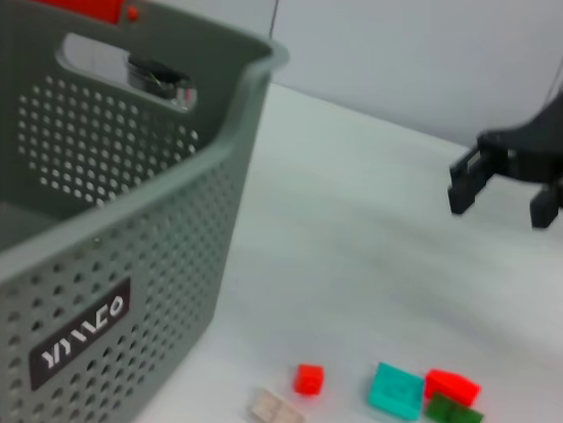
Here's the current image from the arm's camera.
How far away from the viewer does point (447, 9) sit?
83.0cm.

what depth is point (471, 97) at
86.5cm.

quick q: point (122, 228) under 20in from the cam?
Yes.

